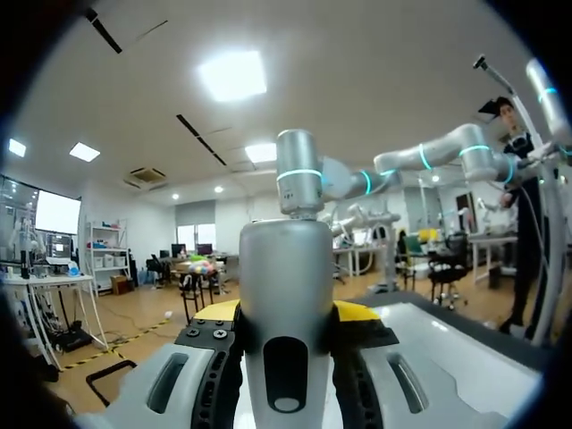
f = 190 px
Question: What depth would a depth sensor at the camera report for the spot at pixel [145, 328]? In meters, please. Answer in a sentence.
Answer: Along the camera's viewing axis, the spot at pixel [145, 328] is 1.5 m out.

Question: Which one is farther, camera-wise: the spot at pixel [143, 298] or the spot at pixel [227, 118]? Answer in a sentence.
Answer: Of the spot at pixel [143, 298] and the spot at pixel [227, 118], the one farther from the camera is the spot at pixel [143, 298].

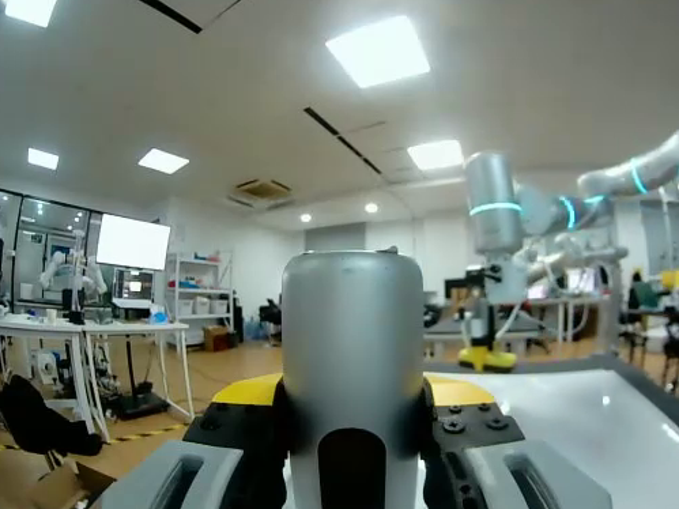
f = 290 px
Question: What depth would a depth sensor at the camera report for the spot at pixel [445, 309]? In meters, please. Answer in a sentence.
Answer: Along the camera's viewing axis, the spot at pixel [445, 309] is 4.4 m out.

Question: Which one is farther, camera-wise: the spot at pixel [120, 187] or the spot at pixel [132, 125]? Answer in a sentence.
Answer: Of the spot at pixel [120, 187] and the spot at pixel [132, 125], the one farther from the camera is the spot at pixel [120, 187].

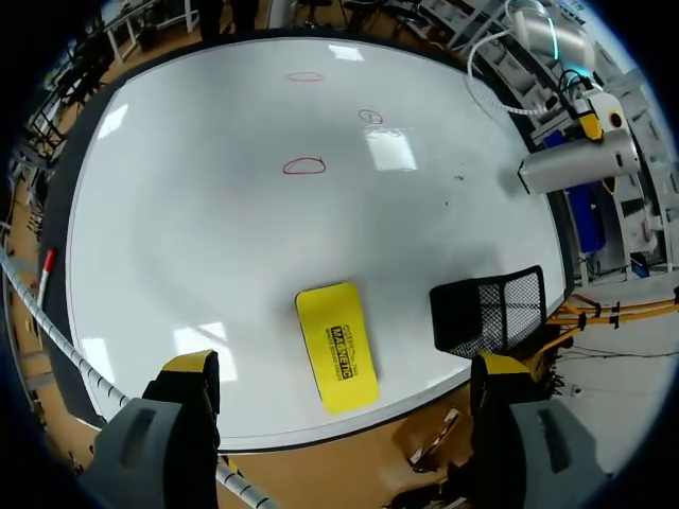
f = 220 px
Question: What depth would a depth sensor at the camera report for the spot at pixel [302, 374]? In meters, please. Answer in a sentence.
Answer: Along the camera's viewing axis, the spot at pixel [302, 374] is 0.2 m out.

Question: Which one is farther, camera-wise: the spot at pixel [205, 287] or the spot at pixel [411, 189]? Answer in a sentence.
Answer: Of the spot at pixel [205, 287] and the spot at pixel [411, 189], the one farther from the camera is the spot at pixel [411, 189].

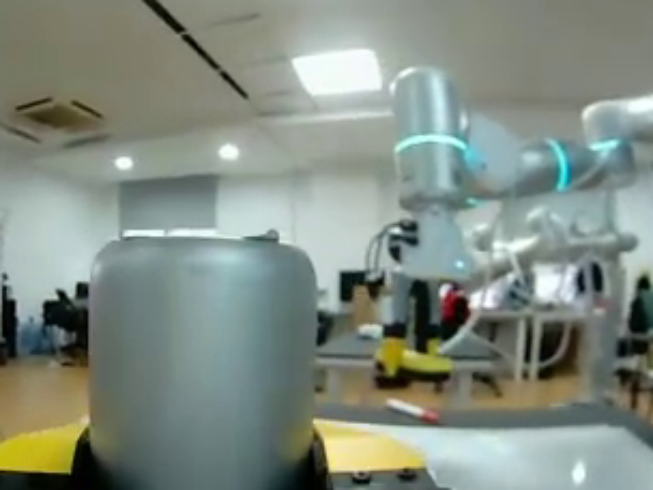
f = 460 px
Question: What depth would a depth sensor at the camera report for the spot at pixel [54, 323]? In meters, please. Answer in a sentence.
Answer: Along the camera's viewing axis, the spot at pixel [54, 323] is 4.2 m out.

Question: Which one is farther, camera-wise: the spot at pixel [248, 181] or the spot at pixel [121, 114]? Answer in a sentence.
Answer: Of the spot at pixel [248, 181] and the spot at pixel [121, 114], the one farther from the camera is the spot at pixel [248, 181].

